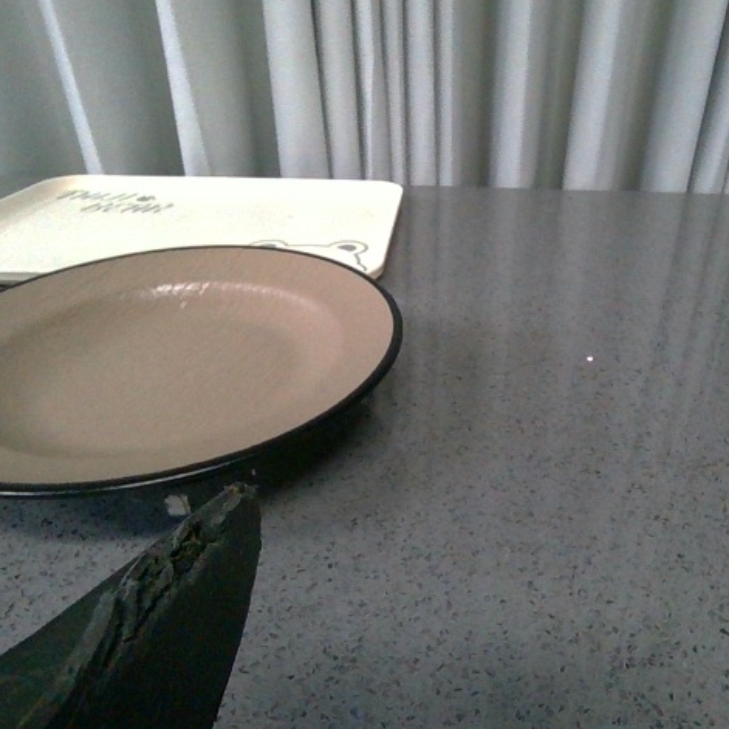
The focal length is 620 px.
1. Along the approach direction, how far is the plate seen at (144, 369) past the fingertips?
7.7 in
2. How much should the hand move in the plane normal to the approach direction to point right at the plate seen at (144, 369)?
6.5 in to the left / 3.6 in down
